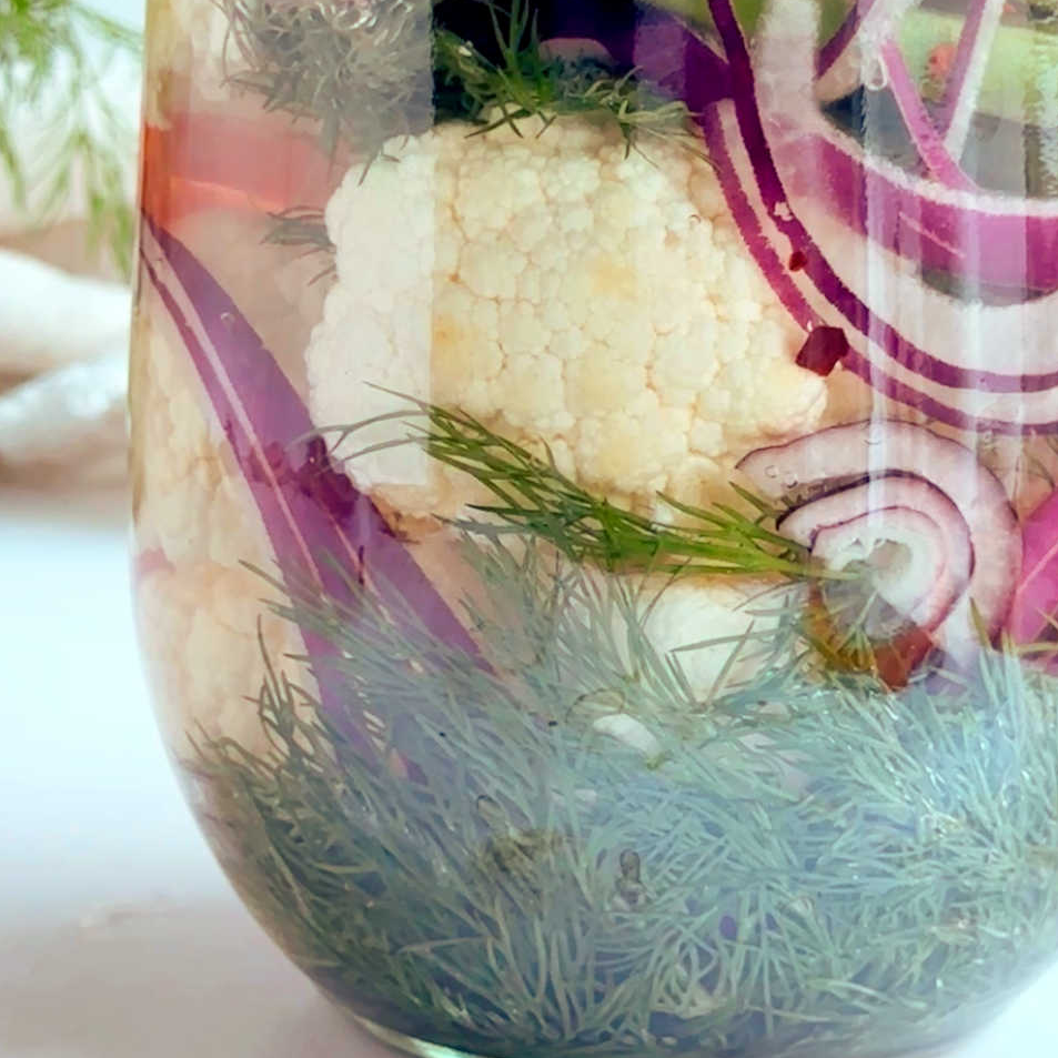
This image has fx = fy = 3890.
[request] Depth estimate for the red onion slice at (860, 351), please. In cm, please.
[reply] 35.5
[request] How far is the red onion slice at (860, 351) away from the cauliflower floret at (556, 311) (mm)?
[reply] 28
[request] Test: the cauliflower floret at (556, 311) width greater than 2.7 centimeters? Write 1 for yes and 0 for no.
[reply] 1
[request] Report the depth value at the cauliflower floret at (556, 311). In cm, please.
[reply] 35.2
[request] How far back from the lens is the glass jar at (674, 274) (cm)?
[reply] 35.0
